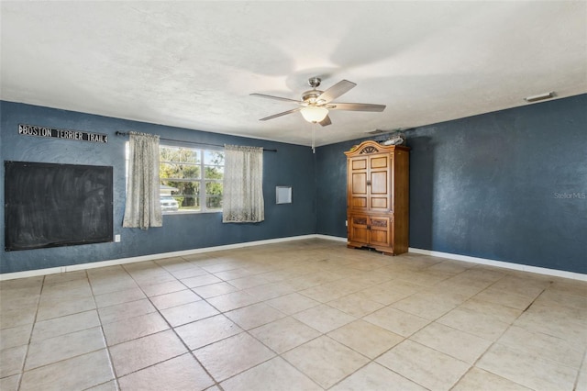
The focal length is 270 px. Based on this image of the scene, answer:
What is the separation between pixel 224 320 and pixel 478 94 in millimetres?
4141

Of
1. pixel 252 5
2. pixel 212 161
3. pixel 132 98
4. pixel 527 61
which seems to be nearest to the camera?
pixel 252 5

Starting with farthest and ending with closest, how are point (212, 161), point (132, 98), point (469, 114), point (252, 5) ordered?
point (212, 161) > point (469, 114) > point (132, 98) > point (252, 5)

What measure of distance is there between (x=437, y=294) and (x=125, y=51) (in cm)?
414

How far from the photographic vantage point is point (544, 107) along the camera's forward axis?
3988mm

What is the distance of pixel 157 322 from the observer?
2.57 meters

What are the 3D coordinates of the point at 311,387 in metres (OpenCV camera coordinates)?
(0.11, 1.18, 1.69)

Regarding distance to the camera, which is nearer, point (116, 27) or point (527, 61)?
point (116, 27)

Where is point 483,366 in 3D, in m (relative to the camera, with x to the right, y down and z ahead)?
(1.31, 1.18, 1.89)

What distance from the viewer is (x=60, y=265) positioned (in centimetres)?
418

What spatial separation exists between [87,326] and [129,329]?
43cm

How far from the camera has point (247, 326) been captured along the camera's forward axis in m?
2.49

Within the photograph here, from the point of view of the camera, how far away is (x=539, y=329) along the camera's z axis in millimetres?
2400

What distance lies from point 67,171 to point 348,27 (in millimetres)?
4530

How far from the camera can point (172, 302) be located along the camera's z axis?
304cm

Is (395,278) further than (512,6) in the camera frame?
Yes

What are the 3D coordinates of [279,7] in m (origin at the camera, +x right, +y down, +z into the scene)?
(-0.10, -1.31, 1.92)

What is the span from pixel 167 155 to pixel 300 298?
3787 millimetres

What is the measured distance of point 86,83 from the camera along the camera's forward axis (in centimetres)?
320

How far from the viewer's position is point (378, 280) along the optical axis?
3762mm

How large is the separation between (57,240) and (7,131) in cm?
165

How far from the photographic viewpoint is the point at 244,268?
14.3 ft

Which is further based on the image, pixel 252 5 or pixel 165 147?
pixel 165 147
